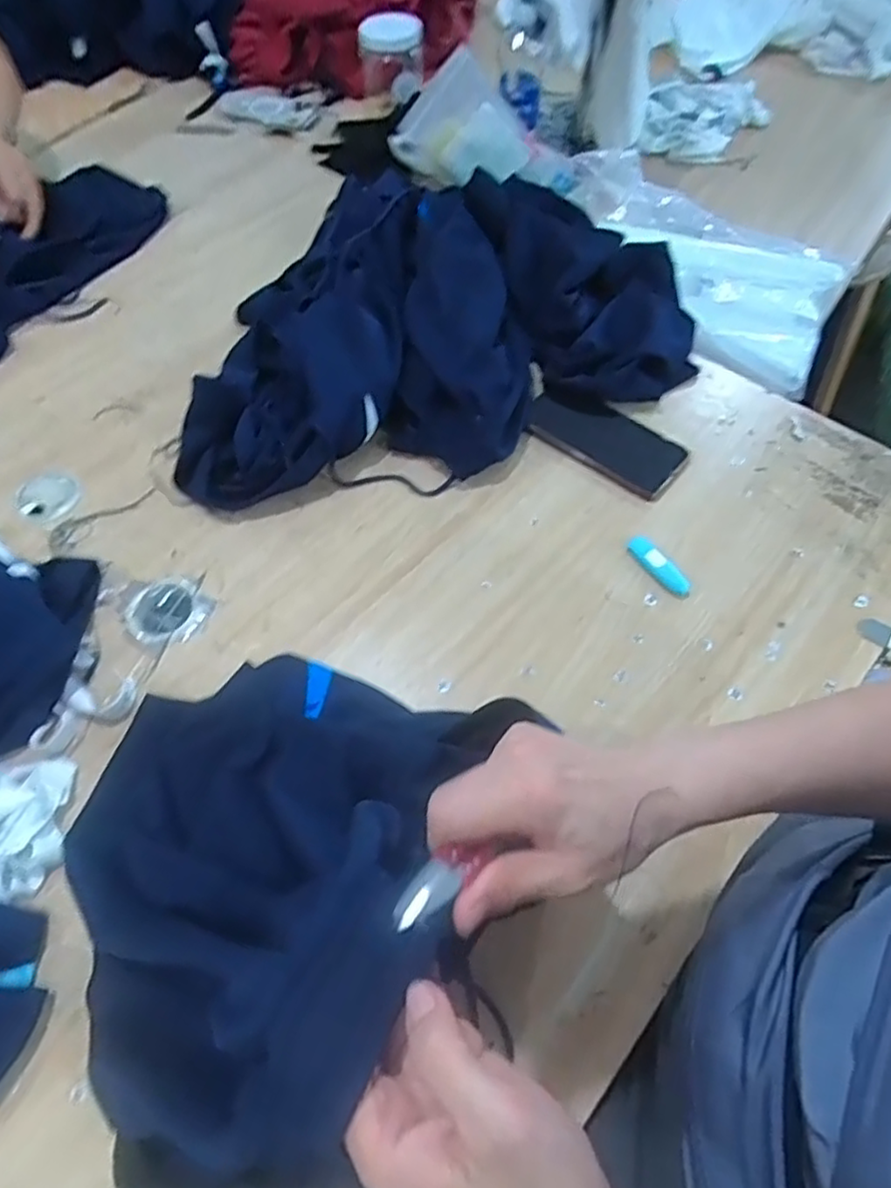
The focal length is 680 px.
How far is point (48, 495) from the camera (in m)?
0.66
